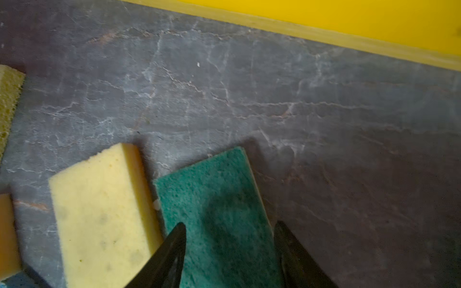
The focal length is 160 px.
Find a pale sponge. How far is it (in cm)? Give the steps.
Pixel: (111, 239)
Endpoints: (57, 227), (153, 209)
Apparent span = √((153 - 57)² + (227 - 209)²) = 98 px
True span ≈ 7.4 cm
Distance = focal length · true span / apparent span = 160 · 7.4 / 98 = 12.1 cm
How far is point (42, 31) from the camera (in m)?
0.185
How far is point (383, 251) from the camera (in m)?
0.108
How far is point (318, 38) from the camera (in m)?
0.132
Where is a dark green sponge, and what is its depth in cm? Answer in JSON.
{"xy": [209, 195], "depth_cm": 11.5}
